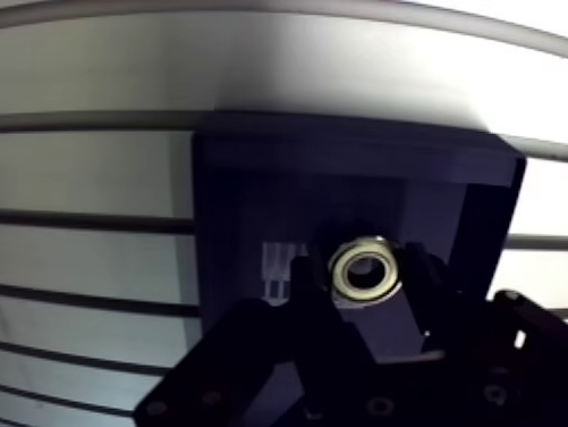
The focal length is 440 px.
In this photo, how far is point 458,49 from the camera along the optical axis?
15.9 centimetres

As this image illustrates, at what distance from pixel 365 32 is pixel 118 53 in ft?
0.326

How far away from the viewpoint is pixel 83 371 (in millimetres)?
244

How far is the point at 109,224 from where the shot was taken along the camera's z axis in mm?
201

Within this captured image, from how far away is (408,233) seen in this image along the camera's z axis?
0.190 metres

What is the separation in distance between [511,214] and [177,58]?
14.7cm

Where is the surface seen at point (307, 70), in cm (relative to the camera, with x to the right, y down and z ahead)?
(0.9, -5.6, 16.5)

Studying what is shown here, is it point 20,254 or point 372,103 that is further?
point 20,254

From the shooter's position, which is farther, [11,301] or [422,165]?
[11,301]

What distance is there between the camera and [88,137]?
176 mm

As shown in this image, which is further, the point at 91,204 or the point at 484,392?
the point at 91,204

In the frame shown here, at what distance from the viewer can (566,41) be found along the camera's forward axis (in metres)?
0.159

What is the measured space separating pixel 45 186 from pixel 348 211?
0.143m

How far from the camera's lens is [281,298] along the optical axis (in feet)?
0.672

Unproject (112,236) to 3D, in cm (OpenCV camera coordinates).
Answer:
(-8.3, 1.1, 19.9)

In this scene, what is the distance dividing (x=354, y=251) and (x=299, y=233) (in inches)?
1.10

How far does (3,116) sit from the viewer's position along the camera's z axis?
0.176 meters

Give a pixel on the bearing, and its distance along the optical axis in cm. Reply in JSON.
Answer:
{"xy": [364, 273], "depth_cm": 18.4}
